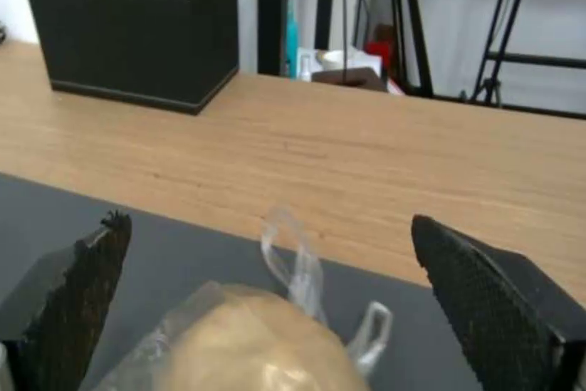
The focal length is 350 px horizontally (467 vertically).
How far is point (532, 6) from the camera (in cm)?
206.2
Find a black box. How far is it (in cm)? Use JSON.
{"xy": [137, 38], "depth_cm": 36.0}
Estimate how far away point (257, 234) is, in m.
0.23
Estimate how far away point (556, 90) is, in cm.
219.6
